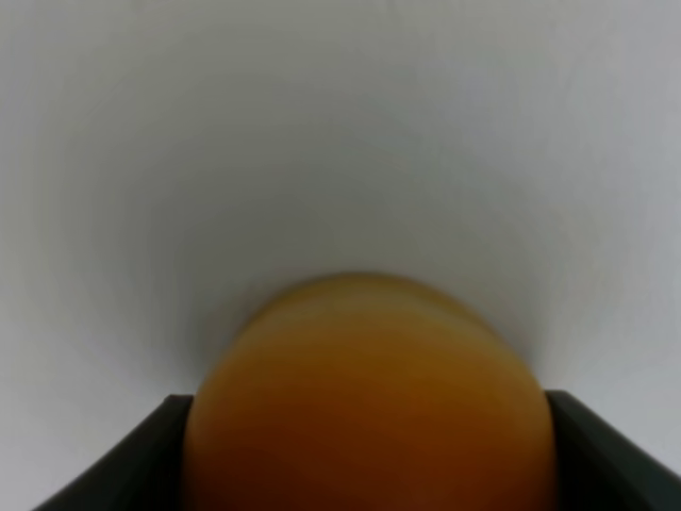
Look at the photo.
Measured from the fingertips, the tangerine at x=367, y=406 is 4.0 cm away.
